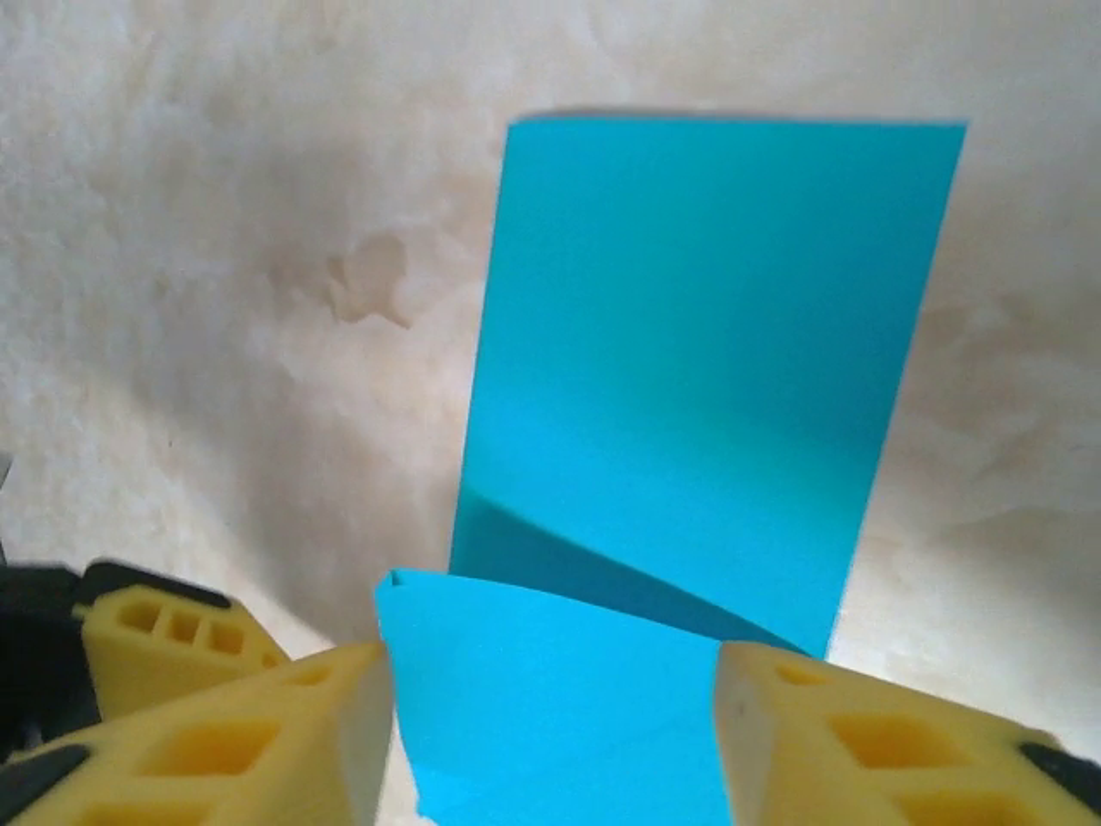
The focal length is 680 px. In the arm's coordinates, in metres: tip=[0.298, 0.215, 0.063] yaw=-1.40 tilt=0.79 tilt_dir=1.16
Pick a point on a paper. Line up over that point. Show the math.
Paper: pixel (706, 345)
Where the gripper would land: (731, 584)
Gap right in the picture ≈ -0.006 m
Gap up in the picture ≈ 0.048 m
Picture right, in the arm's axes = (cos(yaw), sin(yaw)) = (cos(-1.40), sin(-1.40)) = (0.170, -0.985)
Picture up, in the arm's axes = (-sin(yaw), cos(yaw)) = (0.985, 0.170)
Move = gap right * picture right + gap up * picture up = -0.006 * (0.170, -0.985) + 0.048 * (0.985, 0.170) = (0.046, 0.014) m
New position = tip + move = (0.298, 0.215) + (0.046, 0.014) = (0.344, 0.229) m
Distance to move = sqrt(0.046^2 + 0.014^2) = 0.048 m
Lined up already (within 0.02 m)? 0.048 >= 0.02, so no
